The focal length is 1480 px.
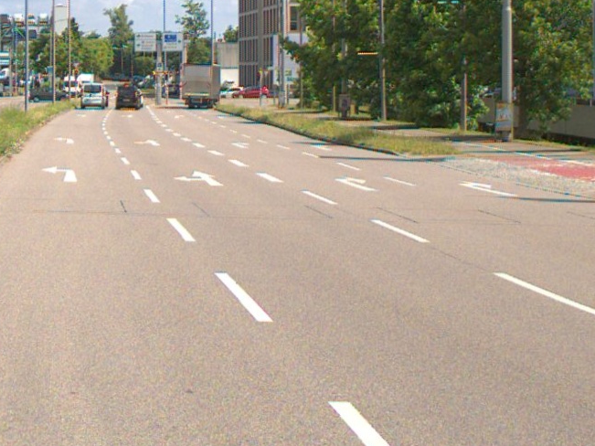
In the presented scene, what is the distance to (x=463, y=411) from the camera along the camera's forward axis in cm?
746

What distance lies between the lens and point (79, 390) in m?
7.67

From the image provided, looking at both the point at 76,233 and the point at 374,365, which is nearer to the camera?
the point at 374,365

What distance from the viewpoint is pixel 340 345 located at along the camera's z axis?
31.0 feet

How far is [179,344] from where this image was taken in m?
9.30

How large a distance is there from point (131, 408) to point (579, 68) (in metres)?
48.1

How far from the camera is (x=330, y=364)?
29.1 ft

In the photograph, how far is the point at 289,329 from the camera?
1000cm

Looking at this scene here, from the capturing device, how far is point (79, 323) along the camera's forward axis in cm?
986

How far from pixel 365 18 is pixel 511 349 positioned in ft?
225

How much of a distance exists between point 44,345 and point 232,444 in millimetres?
2749

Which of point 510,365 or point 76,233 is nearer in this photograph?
point 510,365

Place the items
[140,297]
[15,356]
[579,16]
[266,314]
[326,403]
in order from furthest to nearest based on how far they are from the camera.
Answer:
[579,16] → [140,297] → [266,314] → [15,356] → [326,403]

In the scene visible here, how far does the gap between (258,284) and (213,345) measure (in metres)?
3.35

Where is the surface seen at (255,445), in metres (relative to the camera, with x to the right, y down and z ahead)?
(-0.19, 0.91, 6.45)

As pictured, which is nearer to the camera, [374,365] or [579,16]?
[374,365]

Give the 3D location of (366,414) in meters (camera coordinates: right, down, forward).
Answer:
(0.32, 0.88, 7.33)

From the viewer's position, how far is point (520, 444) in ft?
22.8

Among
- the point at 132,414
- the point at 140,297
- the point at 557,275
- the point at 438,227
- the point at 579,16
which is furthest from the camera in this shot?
the point at 579,16

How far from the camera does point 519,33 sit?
51.4 meters

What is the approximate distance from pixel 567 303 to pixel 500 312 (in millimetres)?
763

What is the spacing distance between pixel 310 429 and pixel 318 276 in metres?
6.50

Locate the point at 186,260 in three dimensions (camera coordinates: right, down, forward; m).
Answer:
(-1.07, 0.35, 14.30)
